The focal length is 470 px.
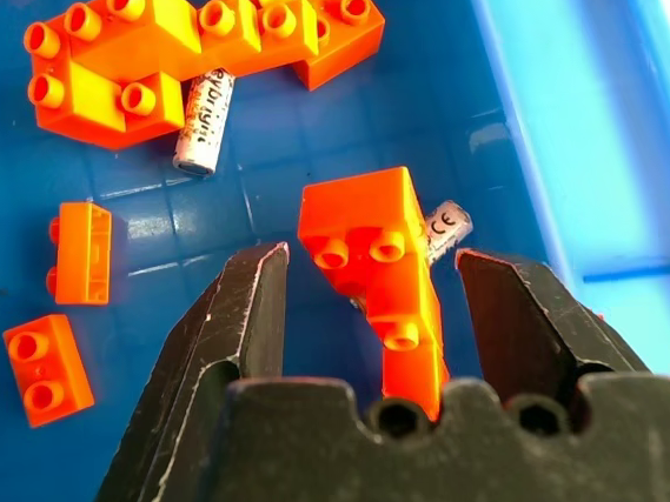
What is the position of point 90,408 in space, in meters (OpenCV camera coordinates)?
(-0.076, 0.049, 0.144)

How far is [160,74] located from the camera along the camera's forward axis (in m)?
0.144

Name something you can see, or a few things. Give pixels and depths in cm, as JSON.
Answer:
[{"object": "orange brick", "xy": [378, 262], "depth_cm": 12.2}]

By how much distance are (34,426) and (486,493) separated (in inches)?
5.34

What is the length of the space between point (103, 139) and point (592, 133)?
0.171 metres

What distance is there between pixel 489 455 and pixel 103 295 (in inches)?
5.18

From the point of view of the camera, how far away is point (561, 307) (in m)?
0.073

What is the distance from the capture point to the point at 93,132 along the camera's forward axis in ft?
0.470

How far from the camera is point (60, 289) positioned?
13.5 centimetres

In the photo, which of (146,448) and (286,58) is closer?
(146,448)

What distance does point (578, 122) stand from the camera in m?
0.169

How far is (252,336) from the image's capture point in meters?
0.070

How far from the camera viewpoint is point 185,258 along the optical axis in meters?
0.156

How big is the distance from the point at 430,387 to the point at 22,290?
13.0 centimetres

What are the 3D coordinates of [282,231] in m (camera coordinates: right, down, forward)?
(-0.018, -0.007, 0.160)

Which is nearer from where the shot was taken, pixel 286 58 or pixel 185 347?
pixel 185 347

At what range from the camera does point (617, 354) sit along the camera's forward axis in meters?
0.065
